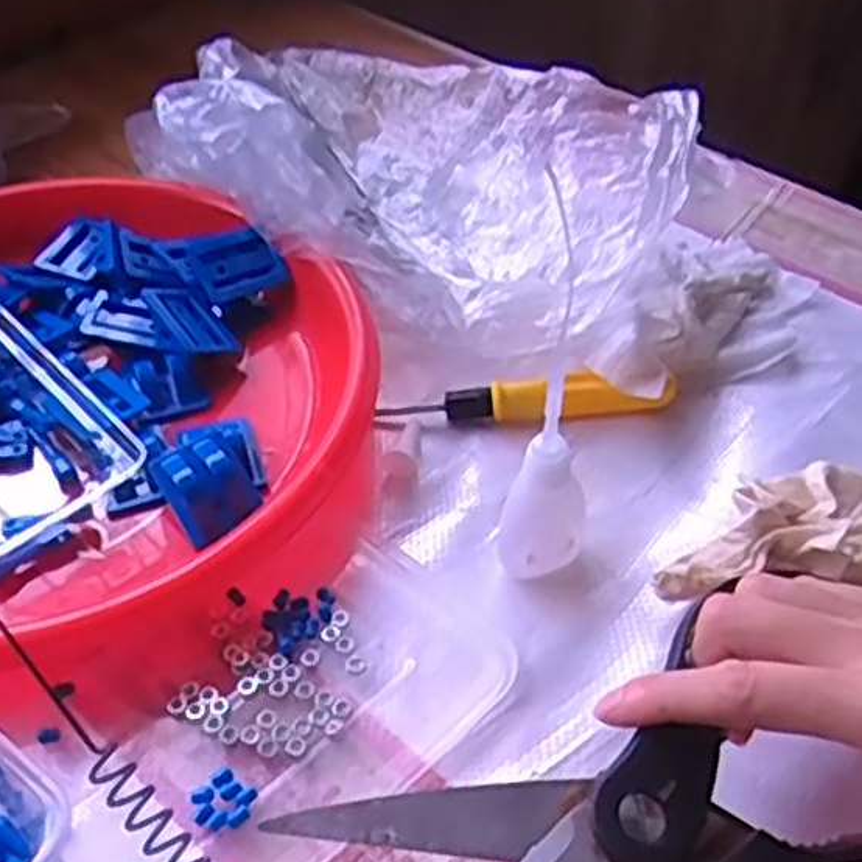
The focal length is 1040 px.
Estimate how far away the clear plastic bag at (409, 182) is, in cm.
51.7
